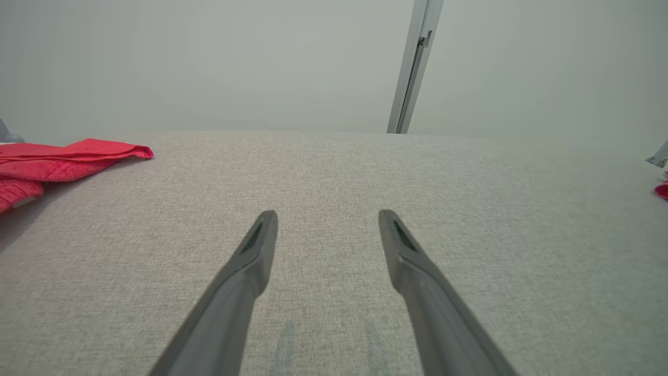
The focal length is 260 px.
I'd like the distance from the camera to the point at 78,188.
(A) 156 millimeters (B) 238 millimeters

(B)

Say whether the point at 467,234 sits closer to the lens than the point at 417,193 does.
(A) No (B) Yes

(B)

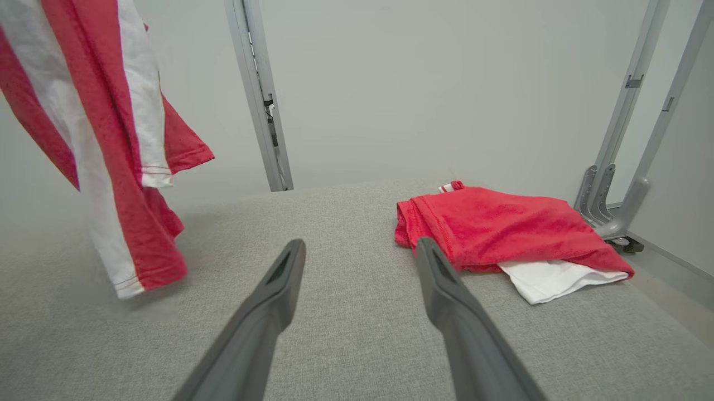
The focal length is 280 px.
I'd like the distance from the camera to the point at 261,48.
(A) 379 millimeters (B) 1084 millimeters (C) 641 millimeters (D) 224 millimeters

(C)

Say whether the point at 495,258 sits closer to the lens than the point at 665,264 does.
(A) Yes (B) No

(A)

